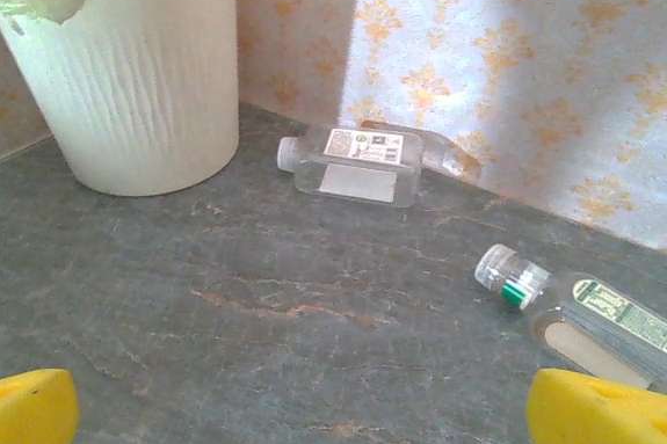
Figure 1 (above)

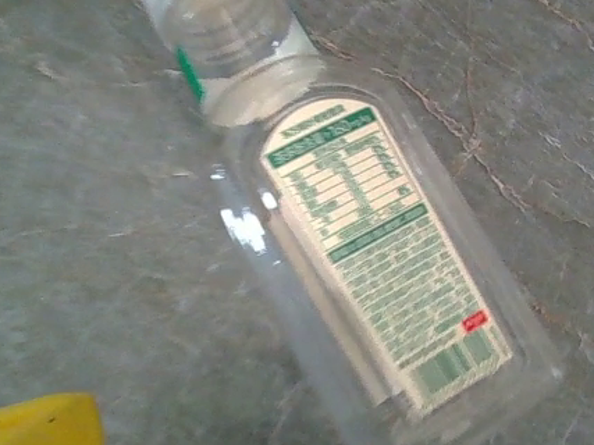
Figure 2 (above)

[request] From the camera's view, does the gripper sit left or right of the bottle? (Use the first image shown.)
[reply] Left
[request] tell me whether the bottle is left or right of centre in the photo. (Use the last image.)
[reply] Right
